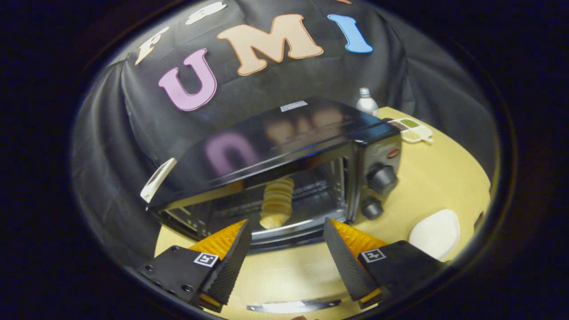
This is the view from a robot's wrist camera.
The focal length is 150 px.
Tell me which of the black toaster oven at pixel column 275, row 146 and the slim white bottle at pixel column 366, row 103 sits nearer to the lens. the black toaster oven
Say the depth of the food at pixel column 277, row 203. 20.3 cm
Give me the range from the camera to the point at column 302, row 194. 27.6 cm
